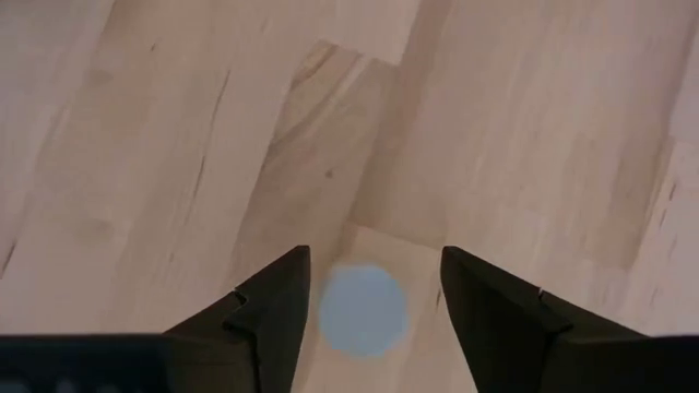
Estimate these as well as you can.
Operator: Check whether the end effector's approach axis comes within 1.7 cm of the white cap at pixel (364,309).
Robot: No.
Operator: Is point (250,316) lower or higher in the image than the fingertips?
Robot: Lower.
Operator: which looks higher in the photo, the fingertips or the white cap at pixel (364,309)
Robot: The fingertips.
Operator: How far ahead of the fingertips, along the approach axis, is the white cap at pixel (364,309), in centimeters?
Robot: ~2.7 cm.
